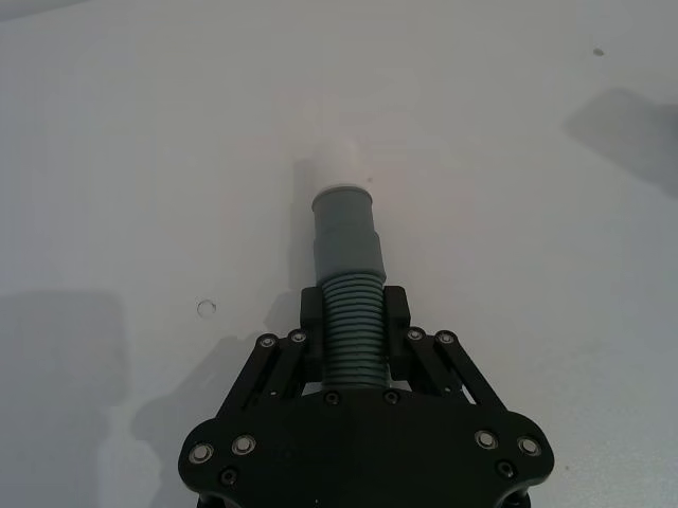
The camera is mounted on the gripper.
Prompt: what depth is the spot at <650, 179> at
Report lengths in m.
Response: around 0.208 metres

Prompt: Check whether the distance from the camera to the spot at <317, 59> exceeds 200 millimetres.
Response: yes

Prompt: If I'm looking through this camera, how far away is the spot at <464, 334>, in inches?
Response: around 6.9 inches

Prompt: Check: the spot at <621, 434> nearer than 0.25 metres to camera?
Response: yes

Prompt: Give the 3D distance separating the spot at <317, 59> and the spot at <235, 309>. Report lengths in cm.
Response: around 15.8 centimetres

